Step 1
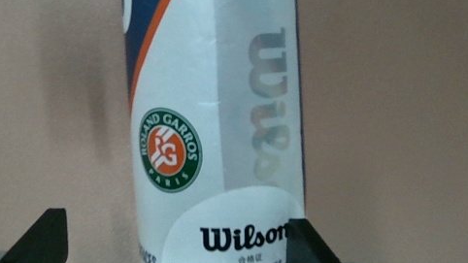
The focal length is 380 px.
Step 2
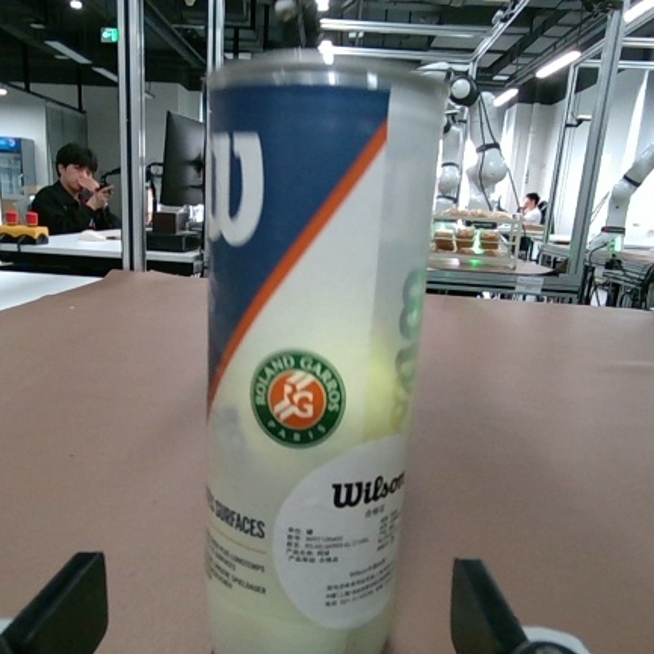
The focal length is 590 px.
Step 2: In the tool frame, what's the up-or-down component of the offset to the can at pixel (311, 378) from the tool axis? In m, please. up by 0.058
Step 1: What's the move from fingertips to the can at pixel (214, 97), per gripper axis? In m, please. right by 0.014 / up by 0.063 / back by 0.032
